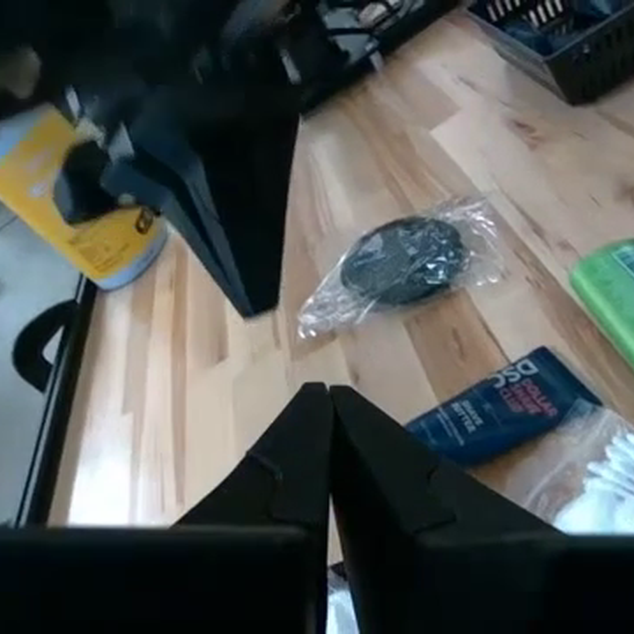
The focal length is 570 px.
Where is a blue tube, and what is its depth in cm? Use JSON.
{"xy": [497, 404], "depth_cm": 27.4}
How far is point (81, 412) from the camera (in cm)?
53.2
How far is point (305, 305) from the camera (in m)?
0.433
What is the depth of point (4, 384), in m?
3.051
